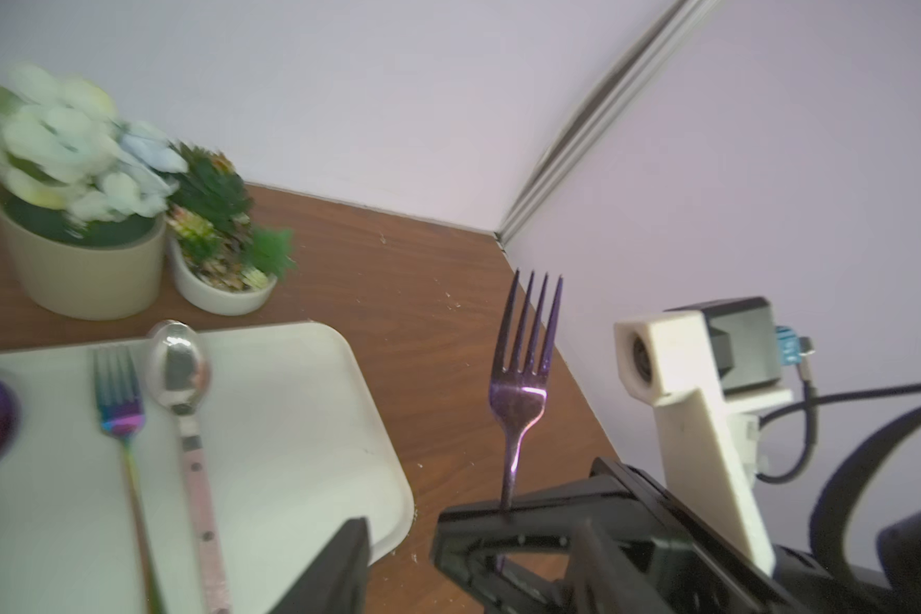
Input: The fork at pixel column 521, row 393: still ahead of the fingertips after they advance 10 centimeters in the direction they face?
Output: Nope
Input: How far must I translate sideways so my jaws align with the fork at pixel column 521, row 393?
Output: That's 2 centimeters to the right.
